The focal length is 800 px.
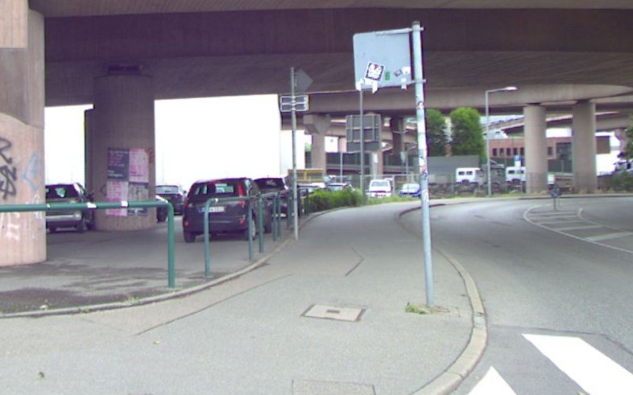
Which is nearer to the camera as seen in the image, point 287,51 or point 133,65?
point 133,65

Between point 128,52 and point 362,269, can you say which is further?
point 128,52

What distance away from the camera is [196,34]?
80.5ft

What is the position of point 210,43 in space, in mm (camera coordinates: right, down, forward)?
(-3301, -4619, 24718)

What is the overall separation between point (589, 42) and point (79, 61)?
19.4 m

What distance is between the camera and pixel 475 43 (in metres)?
29.3

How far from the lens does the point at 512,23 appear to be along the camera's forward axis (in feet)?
99.3

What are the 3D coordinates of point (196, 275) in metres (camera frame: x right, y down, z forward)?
(-1.63, 1.03, 10.90)

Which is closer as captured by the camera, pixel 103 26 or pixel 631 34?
pixel 103 26

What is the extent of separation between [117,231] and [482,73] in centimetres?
1962

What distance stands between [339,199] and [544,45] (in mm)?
13008

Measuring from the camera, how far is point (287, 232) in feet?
65.5

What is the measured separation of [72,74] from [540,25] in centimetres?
1694

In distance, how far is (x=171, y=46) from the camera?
79.5 ft

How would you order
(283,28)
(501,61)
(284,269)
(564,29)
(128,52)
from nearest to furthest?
(284,269) → (128,52) → (283,28) → (564,29) → (501,61)

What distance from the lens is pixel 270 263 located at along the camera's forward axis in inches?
501

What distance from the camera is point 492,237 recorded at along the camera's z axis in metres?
20.7

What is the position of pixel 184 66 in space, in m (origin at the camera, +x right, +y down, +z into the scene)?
(-4.39, -4.21, 26.37)

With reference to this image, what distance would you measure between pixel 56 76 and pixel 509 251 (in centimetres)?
1573

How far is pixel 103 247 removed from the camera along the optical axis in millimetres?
17135

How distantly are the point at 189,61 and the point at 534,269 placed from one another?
15044 millimetres

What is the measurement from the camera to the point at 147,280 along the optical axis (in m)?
10.2

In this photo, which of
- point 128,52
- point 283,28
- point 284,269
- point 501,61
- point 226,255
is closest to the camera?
point 284,269
